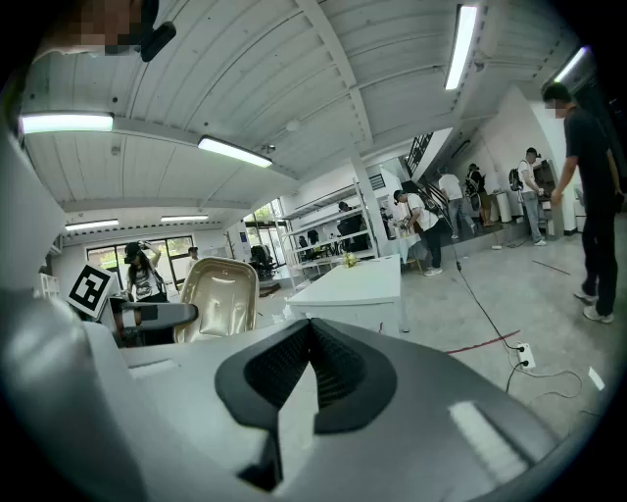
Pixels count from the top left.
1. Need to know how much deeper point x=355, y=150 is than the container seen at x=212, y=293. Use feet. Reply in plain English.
The depth gap between the container seen at x=212, y=293 and the farther point x=355, y=150 is 7.9 feet.
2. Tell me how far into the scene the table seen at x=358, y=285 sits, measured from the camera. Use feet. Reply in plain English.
By my estimate, the table seen at x=358, y=285 is 2.5 feet from the camera.
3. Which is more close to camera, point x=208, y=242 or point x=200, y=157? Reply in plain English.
Of point x=208, y=242 and point x=200, y=157, nearest the camera position is point x=200, y=157.
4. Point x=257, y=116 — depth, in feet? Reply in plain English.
The distance from the camera to point x=257, y=116 is 4.8 feet.
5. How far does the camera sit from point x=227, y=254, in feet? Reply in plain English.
The camera sees point x=227, y=254 at a depth of 16.3 feet.
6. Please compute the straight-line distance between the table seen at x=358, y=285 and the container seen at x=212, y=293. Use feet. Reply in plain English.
The real-world distance between the table seen at x=358, y=285 and the container seen at x=212, y=293 is approximately 2.3 feet.
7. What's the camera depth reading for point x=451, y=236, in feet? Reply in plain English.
In this image, the depth of point x=451, y=236 is roughly 8.1 feet.
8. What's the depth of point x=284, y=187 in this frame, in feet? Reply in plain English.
The camera sees point x=284, y=187 at a depth of 12.0 feet.
